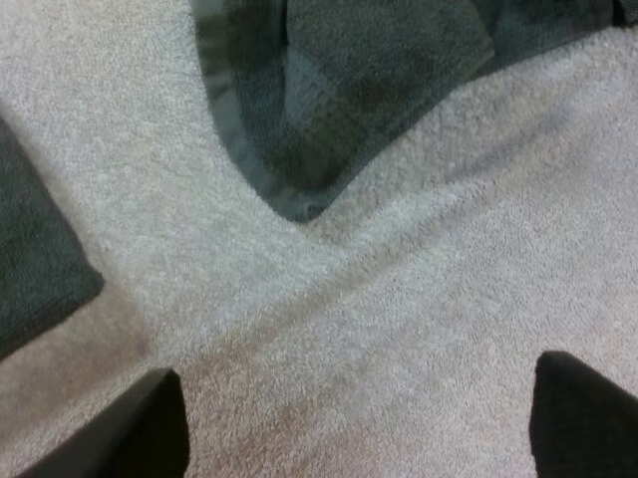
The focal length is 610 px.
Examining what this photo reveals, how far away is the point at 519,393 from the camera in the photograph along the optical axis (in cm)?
30.8

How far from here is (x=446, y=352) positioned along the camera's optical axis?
0.310m

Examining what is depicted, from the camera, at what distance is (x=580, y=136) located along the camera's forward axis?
33.2 centimetres

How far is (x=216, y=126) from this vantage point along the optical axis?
32.5 cm

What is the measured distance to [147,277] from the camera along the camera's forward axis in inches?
12.23

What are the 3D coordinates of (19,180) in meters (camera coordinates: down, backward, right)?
(-0.033, -0.294, -0.151)

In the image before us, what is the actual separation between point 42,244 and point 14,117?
0.082m

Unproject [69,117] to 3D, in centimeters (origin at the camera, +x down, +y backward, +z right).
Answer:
(-7.0, -32.4, -13.9)

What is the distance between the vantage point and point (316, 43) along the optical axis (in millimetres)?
320

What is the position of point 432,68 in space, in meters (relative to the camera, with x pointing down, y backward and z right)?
(-0.097, -0.324, 0.053)

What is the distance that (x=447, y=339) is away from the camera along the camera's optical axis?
0.311 metres

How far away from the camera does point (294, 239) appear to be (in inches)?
12.48

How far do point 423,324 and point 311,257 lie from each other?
0.220ft

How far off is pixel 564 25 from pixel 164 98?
0.221 meters

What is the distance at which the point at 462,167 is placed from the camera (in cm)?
32.7

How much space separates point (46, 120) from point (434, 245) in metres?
0.215

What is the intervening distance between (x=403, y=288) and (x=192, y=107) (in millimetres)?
148

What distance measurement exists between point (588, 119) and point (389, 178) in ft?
0.375
